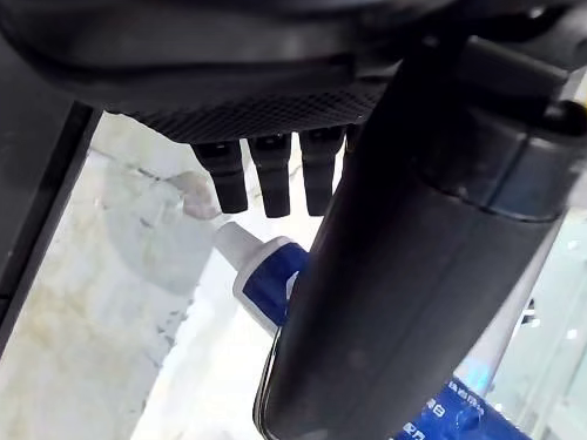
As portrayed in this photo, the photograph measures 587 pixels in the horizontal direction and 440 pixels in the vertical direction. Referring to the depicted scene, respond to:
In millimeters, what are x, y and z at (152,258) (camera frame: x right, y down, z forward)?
(-100, 28, 255)

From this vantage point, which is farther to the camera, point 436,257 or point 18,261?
point 18,261

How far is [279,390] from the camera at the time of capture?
2.92 inches

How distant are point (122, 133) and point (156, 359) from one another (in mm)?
178

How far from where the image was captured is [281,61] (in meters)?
0.054

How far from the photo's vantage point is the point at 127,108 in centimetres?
7.0

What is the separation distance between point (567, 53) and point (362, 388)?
6.1cm

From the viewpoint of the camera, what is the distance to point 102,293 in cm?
26.2

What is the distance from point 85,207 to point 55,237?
3.6 centimetres

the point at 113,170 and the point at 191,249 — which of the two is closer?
the point at 191,249

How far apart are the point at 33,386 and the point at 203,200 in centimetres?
18.9

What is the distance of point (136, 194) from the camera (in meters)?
0.273

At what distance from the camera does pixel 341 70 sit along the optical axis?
0.056 metres

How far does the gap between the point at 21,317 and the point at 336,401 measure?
1.030 ft

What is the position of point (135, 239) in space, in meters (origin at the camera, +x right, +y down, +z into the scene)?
(-0.115, 0.015, 0.263)

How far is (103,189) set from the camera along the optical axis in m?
0.286

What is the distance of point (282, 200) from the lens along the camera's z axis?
16.7cm

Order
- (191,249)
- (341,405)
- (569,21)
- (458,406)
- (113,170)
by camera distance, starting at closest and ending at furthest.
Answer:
1. (569,21)
2. (341,405)
3. (458,406)
4. (191,249)
5. (113,170)

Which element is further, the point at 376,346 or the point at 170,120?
the point at 170,120

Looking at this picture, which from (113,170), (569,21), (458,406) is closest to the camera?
(569,21)

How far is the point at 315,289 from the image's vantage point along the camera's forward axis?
0.063m

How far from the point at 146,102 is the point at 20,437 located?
0.313 meters

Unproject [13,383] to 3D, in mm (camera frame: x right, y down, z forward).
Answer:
(-213, 124, 271)
